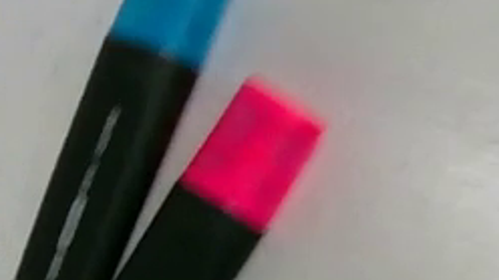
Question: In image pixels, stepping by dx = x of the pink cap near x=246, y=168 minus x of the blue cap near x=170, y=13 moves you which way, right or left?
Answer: right

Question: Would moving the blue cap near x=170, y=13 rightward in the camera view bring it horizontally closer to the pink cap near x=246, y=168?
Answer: yes

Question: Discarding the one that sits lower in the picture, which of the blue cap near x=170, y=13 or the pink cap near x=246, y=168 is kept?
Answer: the blue cap

